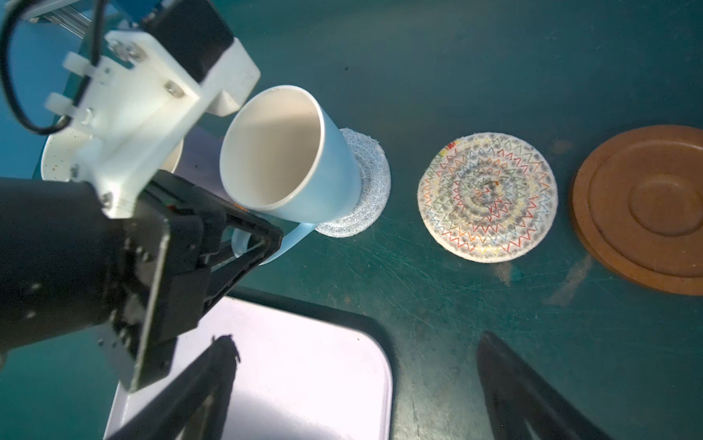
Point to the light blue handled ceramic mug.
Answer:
(289, 154)

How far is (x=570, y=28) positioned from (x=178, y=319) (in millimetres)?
353

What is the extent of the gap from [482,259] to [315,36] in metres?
0.310

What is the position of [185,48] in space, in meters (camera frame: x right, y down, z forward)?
(-0.066, -0.064, 0.100)

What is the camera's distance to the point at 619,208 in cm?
19.6

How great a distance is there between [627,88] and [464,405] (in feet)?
0.885

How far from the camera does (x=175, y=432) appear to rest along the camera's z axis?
0.229 feet

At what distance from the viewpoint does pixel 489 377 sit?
92mm

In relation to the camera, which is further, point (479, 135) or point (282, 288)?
point (282, 288)

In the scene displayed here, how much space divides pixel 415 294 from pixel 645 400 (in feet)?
0.506

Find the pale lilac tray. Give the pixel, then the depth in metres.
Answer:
(297, 388), 0.258 metres

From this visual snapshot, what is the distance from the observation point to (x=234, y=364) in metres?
0.103

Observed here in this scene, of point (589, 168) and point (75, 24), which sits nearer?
point (589, 168)

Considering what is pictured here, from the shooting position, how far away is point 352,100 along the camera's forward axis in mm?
291

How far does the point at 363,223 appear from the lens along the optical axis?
259 mm

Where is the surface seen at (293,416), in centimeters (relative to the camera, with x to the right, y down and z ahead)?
(-5.3, 16.6, 25.6)

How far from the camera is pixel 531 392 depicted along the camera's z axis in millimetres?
71

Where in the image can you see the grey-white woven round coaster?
(369, 183)

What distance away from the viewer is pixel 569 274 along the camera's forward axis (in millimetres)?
207

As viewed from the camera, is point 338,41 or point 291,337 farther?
point 338,41
